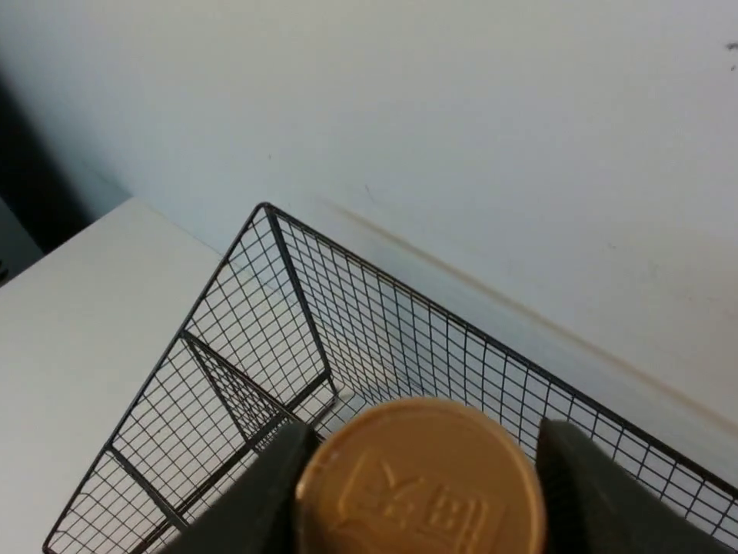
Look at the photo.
Is point 24,173 less than 300 cm from the camera? True or false?
=> true
Which of point 529,527 and point 450,31 is at the greater distance from the camera?
=> point 450,31
in the picture how much farther away point 8,225 is than point 297,439
I need it in centimeters. No need to be exact.
=> 85
Looking at this photo, what's the depth of point 609,130 in centimeters? No need to be exact.
=> 28
What is the distance between point 24,173 and point 297,439, measured point to point in centimeters? No need to be exact.
=> 123
What's the distance to point 598,522 from the camera position in centimeters? No need to be exact.
=> 8
How far is point 598,522 away from point 609,130 in centimeters? No need to be exact.
=> 22
